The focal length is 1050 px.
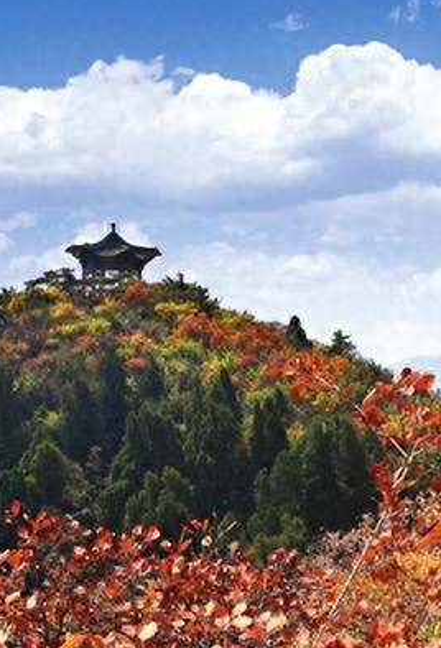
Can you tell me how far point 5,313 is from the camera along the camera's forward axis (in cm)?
5812

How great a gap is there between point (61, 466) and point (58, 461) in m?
0.51

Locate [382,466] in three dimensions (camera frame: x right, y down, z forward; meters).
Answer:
(0.60, 0.54, 4.00)

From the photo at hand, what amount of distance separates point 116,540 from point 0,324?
50463mm

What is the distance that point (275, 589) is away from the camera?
6708 millimetres

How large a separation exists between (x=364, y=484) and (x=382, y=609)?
932 inches

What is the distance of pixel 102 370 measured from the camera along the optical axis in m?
49.6

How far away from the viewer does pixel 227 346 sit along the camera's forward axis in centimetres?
4999

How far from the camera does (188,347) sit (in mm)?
50495

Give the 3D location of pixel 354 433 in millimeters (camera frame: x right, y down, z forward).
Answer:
(3777, 3158, 30445)

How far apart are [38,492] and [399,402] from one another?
117ft

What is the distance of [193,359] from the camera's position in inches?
1956

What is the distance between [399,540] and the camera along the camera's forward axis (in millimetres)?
3683

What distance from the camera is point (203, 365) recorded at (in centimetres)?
4875

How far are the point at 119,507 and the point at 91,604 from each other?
2860cm

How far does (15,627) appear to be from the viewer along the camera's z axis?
13.8ft

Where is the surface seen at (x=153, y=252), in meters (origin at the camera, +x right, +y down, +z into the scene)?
(-4.31, -4.51, 67.04)

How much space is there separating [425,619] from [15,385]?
152ft
